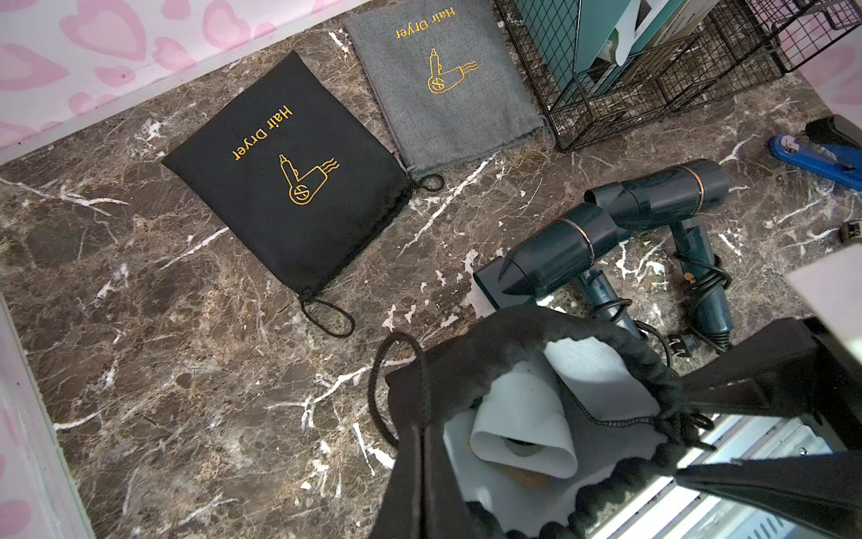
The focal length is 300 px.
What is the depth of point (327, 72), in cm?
41.8
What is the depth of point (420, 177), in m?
0.396
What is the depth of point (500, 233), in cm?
39.5
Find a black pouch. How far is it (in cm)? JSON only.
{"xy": [292, 171], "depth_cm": 37.7}
